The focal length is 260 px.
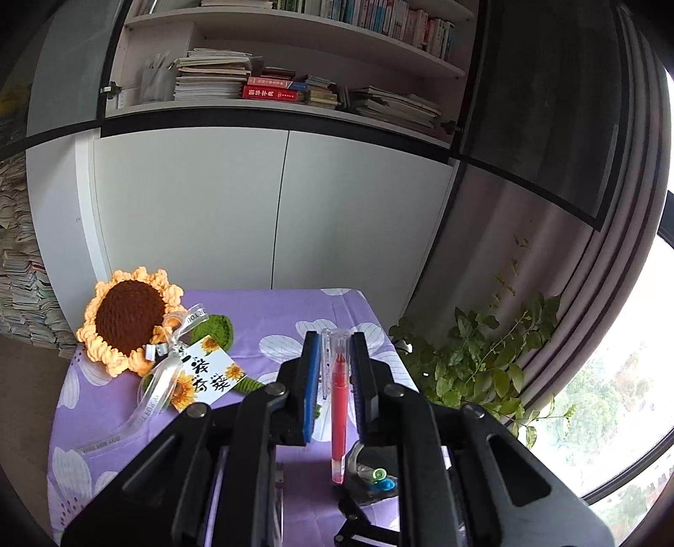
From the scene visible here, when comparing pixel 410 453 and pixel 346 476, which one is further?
pixel 346 476

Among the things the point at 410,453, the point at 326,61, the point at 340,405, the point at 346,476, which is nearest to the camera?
the point at 410,453

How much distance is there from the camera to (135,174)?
0.445 metres

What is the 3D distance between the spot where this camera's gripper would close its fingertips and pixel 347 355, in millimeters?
15

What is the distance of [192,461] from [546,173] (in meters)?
0.730

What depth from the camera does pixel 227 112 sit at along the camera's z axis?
470mm

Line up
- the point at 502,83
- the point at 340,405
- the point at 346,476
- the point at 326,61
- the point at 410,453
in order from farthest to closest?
the point at 326,61
the point at 502,83
the point at 346,476
the point at 340,405
the point at 410,453

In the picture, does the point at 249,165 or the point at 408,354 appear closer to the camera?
the point at 249,165

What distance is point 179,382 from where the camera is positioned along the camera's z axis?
0.269 metres

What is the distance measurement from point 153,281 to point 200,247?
0.272 metres

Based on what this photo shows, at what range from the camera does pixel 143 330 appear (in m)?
0.289

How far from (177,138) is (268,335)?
483 millimetres

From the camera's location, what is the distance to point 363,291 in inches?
35.48

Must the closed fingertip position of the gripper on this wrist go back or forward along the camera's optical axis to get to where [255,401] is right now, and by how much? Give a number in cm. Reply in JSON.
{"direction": "back", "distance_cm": 6.0}

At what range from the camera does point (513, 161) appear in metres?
0.521

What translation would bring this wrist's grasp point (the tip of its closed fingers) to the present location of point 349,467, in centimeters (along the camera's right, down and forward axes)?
(0.9, 13.3, 5.0)

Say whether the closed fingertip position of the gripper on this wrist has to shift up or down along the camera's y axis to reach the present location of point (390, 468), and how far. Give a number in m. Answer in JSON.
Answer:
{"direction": "down", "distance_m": 0.167}

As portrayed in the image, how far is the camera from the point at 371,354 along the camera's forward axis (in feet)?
1.395

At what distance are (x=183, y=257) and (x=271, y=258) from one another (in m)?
0.252

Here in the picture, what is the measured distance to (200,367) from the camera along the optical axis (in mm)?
296

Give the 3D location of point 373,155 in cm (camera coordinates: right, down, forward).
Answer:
(9.4, -31.5, 62.9)

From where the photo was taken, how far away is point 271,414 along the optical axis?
69 millimetres

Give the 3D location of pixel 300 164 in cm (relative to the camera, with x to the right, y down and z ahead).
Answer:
(-9.3, -27.0, 58.6)

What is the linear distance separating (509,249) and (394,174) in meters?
0.398

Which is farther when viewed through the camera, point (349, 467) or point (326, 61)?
point (326, 61)

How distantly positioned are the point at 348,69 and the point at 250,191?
0.596 meters

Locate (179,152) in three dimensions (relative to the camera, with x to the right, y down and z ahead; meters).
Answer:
(-0.366, -0.282, 0.465)
